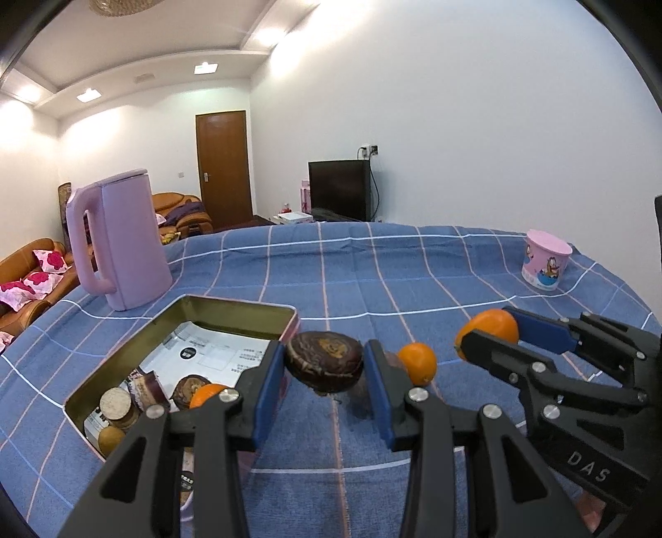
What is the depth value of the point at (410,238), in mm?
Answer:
425 millimetres
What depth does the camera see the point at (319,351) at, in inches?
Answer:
4.5 inches
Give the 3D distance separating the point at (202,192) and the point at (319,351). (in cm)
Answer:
441.6 centimetres
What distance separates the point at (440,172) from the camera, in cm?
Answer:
118.6 centimetres
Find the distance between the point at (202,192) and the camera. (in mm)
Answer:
3717 millimetres
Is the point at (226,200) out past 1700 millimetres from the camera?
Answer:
Yep
